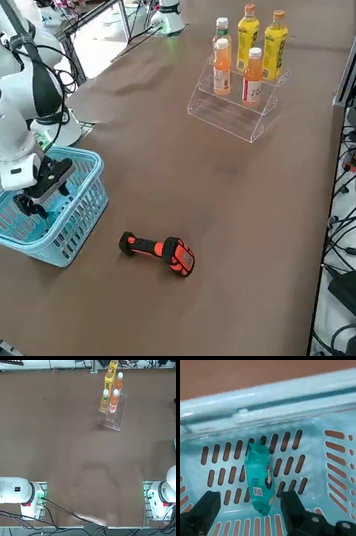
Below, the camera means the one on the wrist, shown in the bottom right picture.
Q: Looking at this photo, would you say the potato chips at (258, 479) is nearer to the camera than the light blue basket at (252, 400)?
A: no
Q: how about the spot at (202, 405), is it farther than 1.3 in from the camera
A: yes
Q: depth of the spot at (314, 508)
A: 0.273 m
